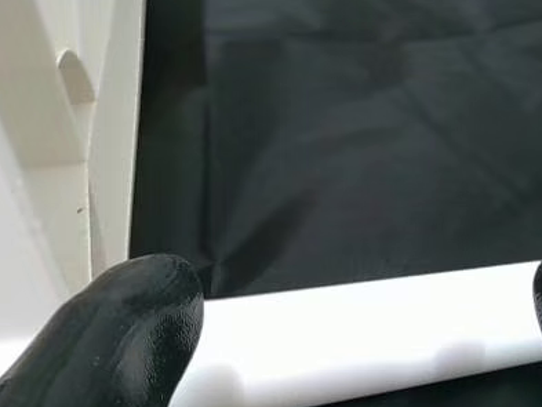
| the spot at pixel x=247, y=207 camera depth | 25.1 cm |
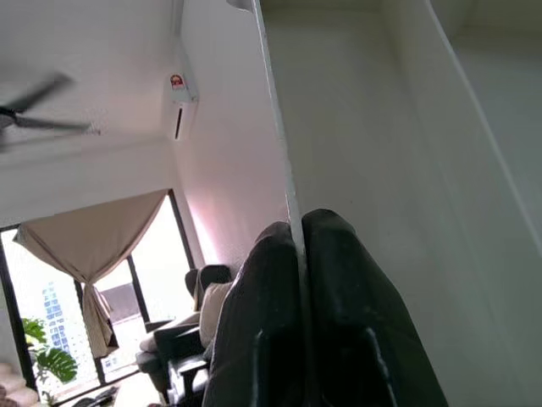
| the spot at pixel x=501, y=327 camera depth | 14.2 cm |
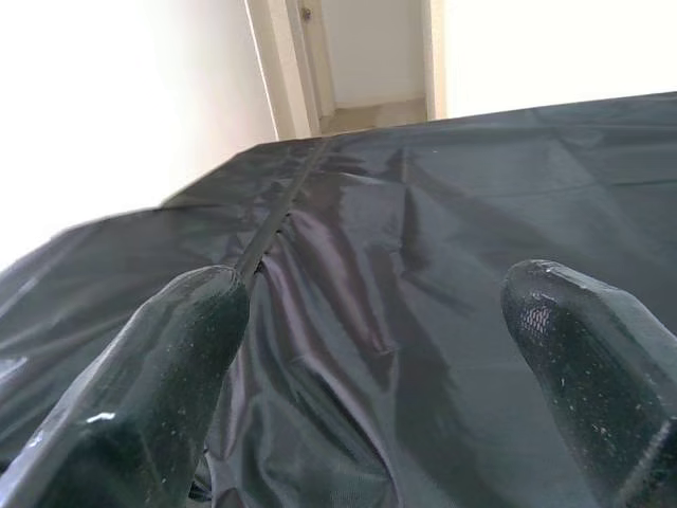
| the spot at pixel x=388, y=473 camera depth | 17.1 cm |
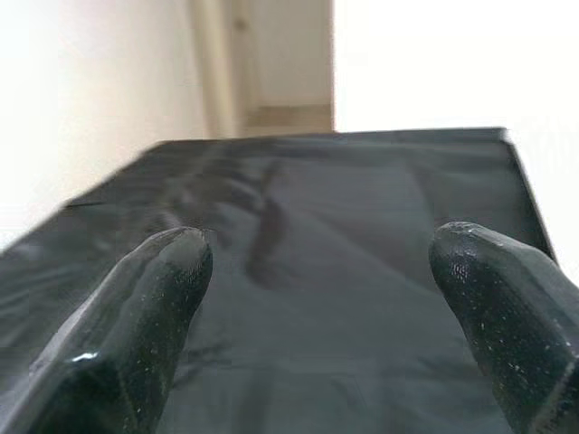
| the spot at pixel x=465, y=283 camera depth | 8.3 cm |
